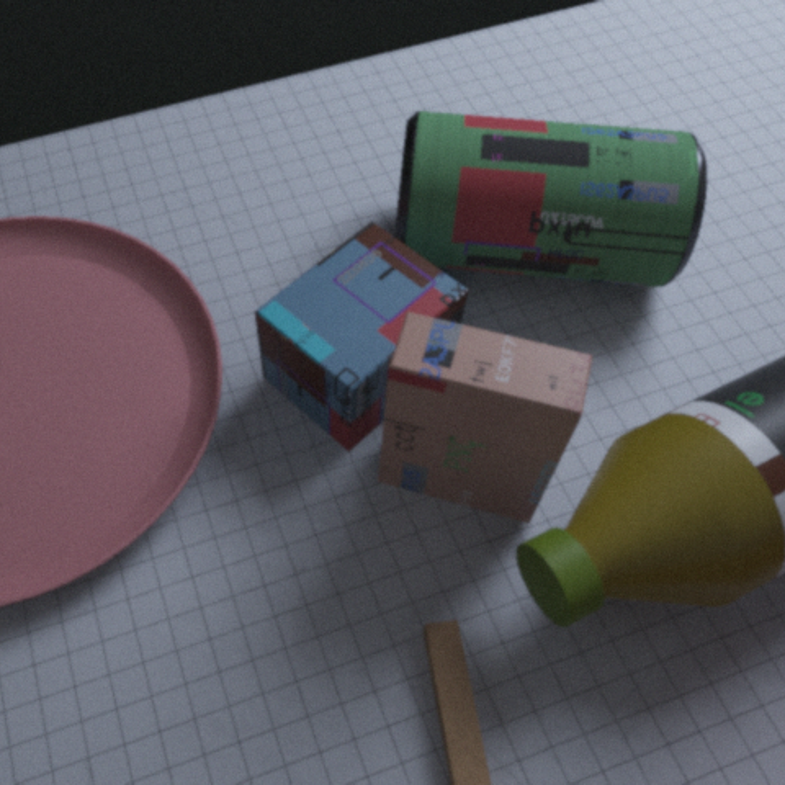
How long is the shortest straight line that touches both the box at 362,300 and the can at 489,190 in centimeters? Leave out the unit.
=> 1.0
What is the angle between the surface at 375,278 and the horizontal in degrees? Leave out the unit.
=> 0
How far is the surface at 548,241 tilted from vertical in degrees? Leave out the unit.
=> 15
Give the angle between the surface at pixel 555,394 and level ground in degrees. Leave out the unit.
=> 0
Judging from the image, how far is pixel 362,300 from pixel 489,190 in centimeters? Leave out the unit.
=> 7.1
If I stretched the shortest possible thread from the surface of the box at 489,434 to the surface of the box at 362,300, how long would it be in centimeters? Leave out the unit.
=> 0.7
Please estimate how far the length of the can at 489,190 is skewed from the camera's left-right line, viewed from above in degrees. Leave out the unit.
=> 5
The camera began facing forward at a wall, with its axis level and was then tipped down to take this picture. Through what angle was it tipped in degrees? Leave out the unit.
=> 58
